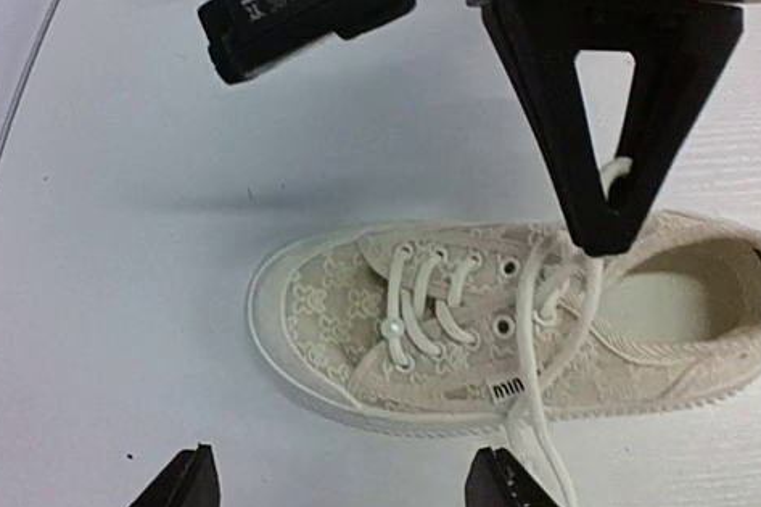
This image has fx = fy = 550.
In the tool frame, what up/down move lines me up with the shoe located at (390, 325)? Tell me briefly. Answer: Go 5.1 cm down.
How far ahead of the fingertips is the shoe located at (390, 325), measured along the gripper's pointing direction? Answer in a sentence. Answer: Depth-wise, along the approach, the shoe located at (390, 325) lies in front of the fingers by 10.7 cm.
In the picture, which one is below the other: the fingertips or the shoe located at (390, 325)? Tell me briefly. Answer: The fingertips appear below the shoe located at (390, 325) in the picture.
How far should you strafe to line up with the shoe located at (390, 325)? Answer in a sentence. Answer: I need to move sideways to line up with the shoe located at (390, 325), and the move is 1.5 cm to the right.
